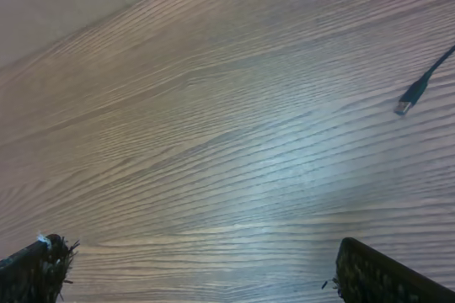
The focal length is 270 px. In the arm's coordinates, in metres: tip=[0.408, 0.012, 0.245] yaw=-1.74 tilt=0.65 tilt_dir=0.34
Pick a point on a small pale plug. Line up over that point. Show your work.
Small pale plug: at (404, 104)
Spot straight below the gripper: (279, 204)
Gap right in the image ≈ 0.136 m
Gap up in the image ≈ 0.109 m
Image right, in the arm's axes = (cos(yaw), sin(yaw)) = (cos(-1.74), sin(-1.74)) = (-0.168, -0.986)
Image up, in the arm's axes = (-sin(yaw), cos(yaw)) = (0.986, -0.168)
Move = gap right · image right + gap up · image up = 0.136 · (-0.168, -0.986) + 0.109 · (0.986, -0.168) = (0.085, -0.152) m
Goal = tip + move = (0.408, 0.012) + (0.085, -0.152) = (0.493, -0.140) m
Length of the move = √(0.085² + (-0.152)²) = 0.174 m
Lined up before the move (within 0.02 m)? 0.174 ≥ 0.02, so no
